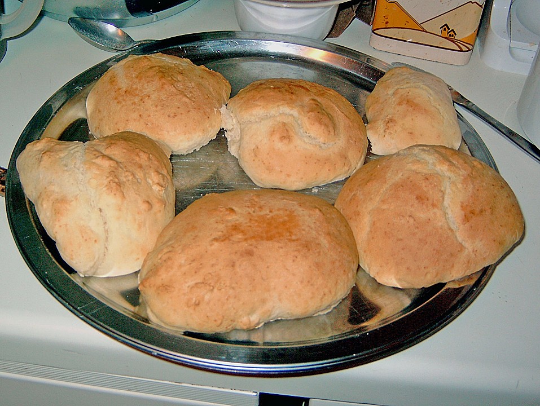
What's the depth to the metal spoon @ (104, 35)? It's 68.9 cm away.
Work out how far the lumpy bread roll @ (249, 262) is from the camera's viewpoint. Approximately 49.2 cm.
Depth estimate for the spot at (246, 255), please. I'd estimate 49.3 cm.
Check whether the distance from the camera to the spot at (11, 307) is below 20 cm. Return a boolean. False
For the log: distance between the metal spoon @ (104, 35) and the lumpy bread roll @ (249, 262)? Around 30.2 cm, point to point.
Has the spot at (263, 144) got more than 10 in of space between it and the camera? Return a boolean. True
